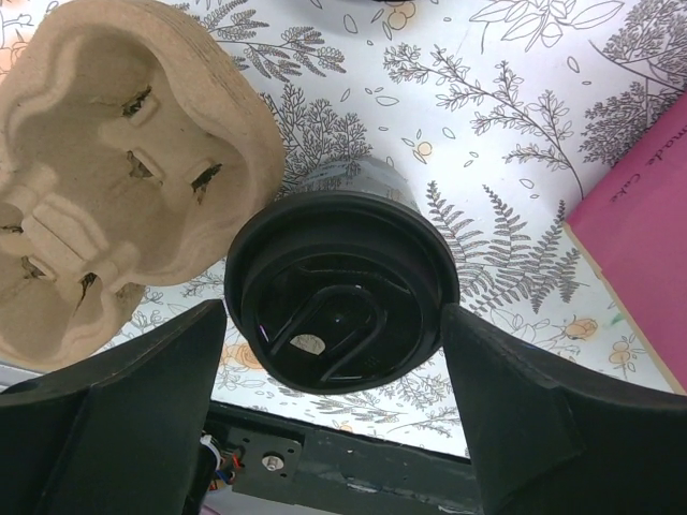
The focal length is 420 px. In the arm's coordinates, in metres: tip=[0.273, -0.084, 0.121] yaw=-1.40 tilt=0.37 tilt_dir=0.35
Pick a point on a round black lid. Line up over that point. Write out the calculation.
Round black lid: pixel (339, 279)
Going straight down, the gripper lands at: (332, 303)
Offset right in the picture ≈ 0.002 m
Offset up in the picture ≈ 0.011 m
Picture right, in the arm's axes = (cos(yaw), sin(yaw)) = (cos(-1.40), sin(-1.40)) = (0.170, -0.985)
Picture up, in the arm's axes = (-sin(yaw), cos(yaw)) = (0.985, 0.170)
Move = offset right × picture right + offset up × picture up = 0.002 × (0.170, -0.985) + 0.011 × (0.985, 0.170) = (0.011, 0.000) m
Target = tip + move = (0.273, -0.084) + (0.011, 0.000) = (0.284, -0.084) m
Length of the move = √(0.011² + 0.000²) = 0.011 m
Lined up already (within 0.02 m)? 0.011 < 0.02, so yes
